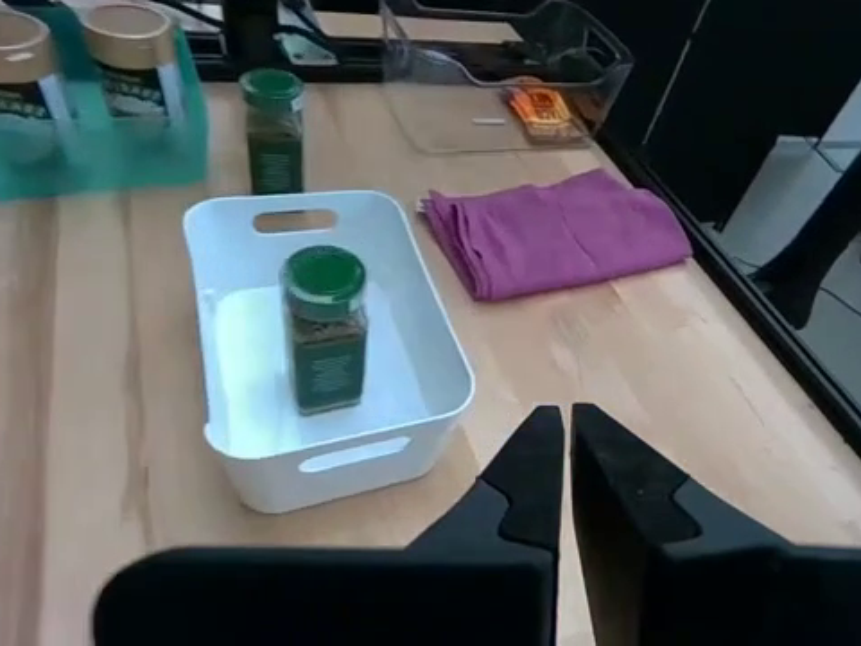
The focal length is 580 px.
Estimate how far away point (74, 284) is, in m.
0.404
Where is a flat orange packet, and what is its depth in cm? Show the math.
Location: (544, 110)
Opposite edges: (524, 127), (566, 103)
Apparent size = √((566 − 524)² + (127 − 103)²) = 48 px
Physical size ≈ 5.2 cm
Depth = focal length × physical size ÷ apparent size = 580 × 5.2 ÷ 48 = 62.8 cm
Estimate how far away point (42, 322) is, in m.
0.380
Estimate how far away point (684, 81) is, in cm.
161.1
